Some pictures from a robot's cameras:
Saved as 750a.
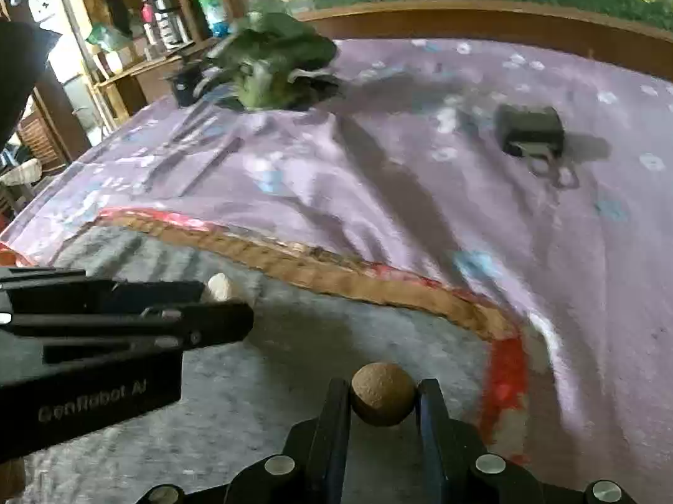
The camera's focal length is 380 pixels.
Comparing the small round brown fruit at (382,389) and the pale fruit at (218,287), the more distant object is the pale fruit.
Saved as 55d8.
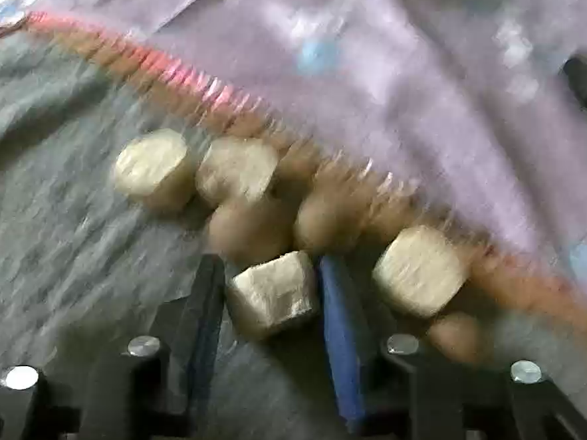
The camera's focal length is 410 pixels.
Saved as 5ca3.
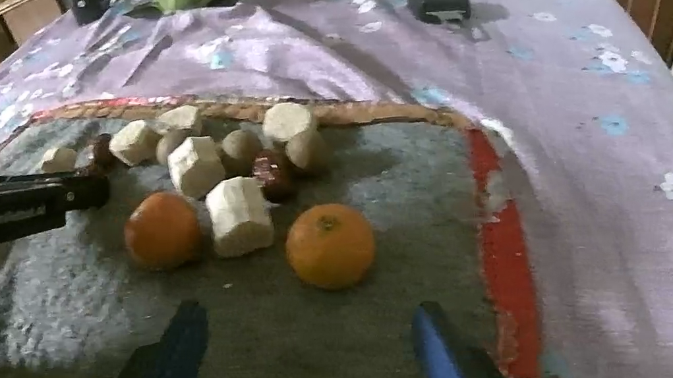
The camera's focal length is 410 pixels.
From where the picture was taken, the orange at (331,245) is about 144mm away.
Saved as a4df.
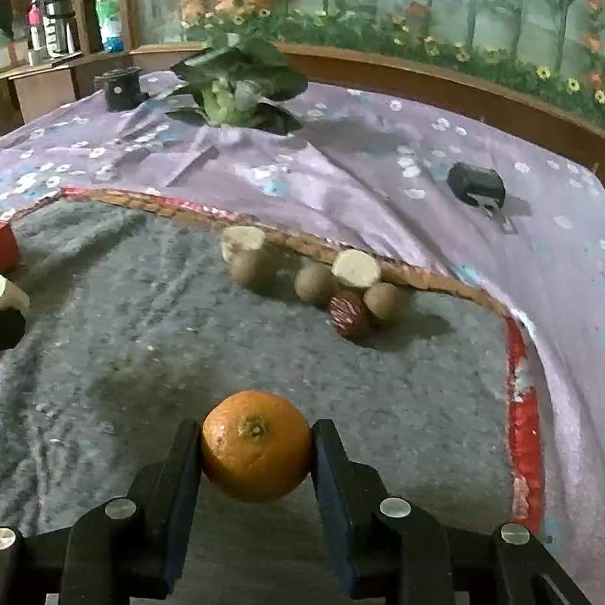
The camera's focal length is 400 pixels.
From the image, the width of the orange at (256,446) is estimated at 31mm.
